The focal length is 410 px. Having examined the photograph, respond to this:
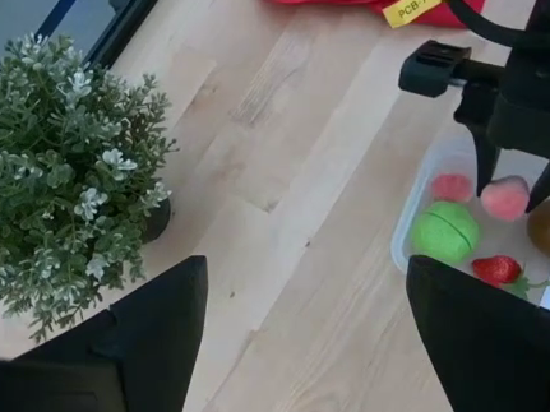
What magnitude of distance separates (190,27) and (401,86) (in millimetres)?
284

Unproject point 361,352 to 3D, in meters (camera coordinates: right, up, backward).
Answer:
(0.074, -0.126, -0.353)

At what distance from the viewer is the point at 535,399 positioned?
0.062 metres

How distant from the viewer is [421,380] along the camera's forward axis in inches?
13.38

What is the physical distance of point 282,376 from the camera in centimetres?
36.1

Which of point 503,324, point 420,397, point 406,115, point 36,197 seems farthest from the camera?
point 406,115

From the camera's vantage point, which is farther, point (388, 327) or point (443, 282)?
point (388, 327)

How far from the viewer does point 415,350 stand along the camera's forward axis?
13.63 inches

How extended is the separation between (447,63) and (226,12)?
285 mm

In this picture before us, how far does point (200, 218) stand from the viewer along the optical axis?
0.408 metres

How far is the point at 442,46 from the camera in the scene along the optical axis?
0.914 feet

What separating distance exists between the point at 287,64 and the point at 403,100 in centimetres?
12.4

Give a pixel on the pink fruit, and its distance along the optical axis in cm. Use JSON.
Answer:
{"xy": [505, 198], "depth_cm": 30.4}

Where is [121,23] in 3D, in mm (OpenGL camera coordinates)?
(-172, 204, -459)

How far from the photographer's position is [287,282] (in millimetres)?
378

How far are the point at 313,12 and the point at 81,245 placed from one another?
335mm

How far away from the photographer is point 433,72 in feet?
0.859

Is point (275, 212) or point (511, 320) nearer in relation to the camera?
point (511, 320)
